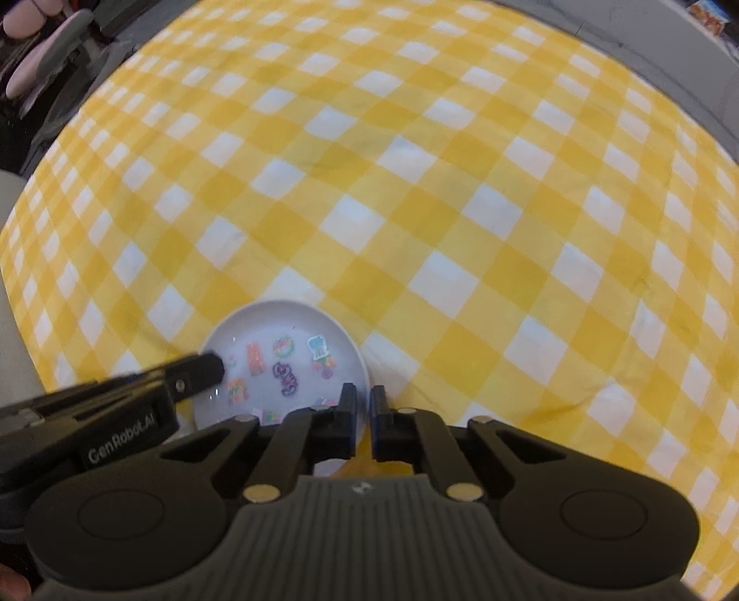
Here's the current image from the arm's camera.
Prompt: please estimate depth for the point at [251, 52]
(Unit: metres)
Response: 0.254 metres.

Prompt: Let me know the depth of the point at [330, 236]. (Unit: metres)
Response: 0.195 metres.

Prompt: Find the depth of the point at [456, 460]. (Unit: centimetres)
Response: 6.9 centimetres.

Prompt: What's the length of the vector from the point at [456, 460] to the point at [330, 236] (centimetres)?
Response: 15.2 centimetres.

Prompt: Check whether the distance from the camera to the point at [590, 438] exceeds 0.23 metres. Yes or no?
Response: No.

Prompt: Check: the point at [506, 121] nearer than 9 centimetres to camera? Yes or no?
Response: No.

